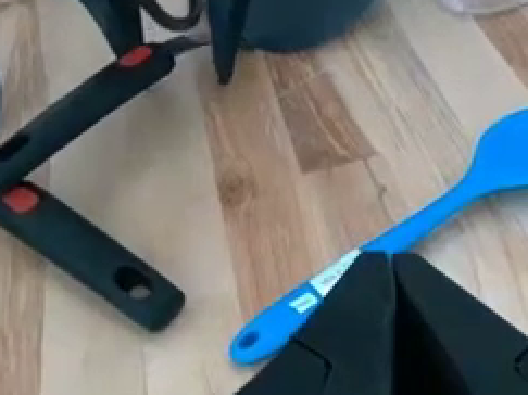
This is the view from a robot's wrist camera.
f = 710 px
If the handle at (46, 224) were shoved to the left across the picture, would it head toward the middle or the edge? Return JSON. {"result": "the edge"}
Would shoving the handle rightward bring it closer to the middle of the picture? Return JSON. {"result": "yes"}
